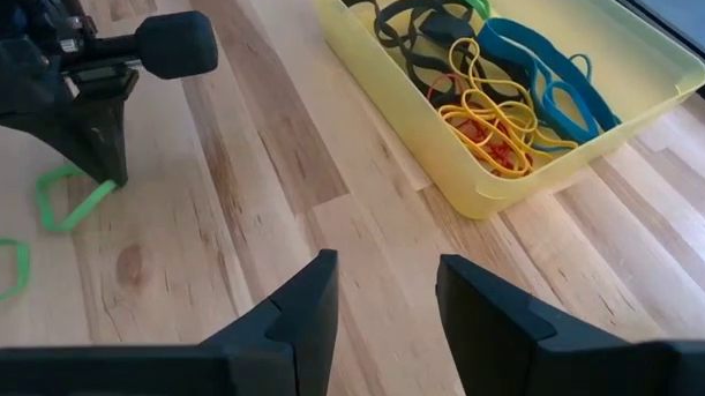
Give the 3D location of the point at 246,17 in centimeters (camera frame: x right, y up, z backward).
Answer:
(-10.3, 17.5, -36.6)

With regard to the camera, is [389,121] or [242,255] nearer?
[242,255]

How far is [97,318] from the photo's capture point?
0.226 m

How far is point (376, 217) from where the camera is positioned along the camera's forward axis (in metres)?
0.261

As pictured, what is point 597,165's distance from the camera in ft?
0.934

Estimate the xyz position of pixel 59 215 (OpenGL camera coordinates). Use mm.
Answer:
(-203, -12, -259)

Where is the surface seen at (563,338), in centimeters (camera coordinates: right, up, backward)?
(3.3, -2.2, -5.8)

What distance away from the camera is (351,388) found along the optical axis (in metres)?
0.209

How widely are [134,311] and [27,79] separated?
0.138m

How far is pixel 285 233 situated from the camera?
0.255 meters

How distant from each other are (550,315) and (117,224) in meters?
0.274

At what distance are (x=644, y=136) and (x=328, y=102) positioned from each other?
0.259 meters

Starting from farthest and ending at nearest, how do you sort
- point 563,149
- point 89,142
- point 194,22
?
point 563,149
point 89,142
point 194,22

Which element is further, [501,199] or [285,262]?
[285,262]

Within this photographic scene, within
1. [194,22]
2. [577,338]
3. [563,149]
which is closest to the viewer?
[577,338]

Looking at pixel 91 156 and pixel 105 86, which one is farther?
pixel 91 156

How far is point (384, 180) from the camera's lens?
276 millimetres

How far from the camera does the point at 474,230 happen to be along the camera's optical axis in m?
0.257

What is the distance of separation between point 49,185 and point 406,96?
0.262 meters

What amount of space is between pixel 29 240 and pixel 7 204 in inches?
1.46

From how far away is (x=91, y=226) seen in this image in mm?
255

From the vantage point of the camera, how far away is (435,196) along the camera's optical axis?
270 millimetres

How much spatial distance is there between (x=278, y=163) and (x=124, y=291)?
13.1 centimetres
